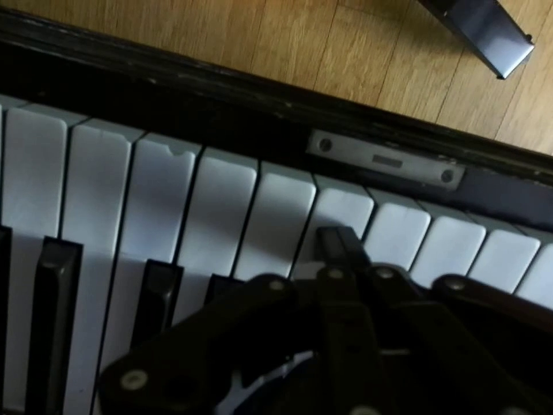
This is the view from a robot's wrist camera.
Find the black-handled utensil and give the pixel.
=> no black-handled utensil in view
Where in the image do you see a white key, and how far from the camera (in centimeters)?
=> column 344, row 207, 16.7 centimetres
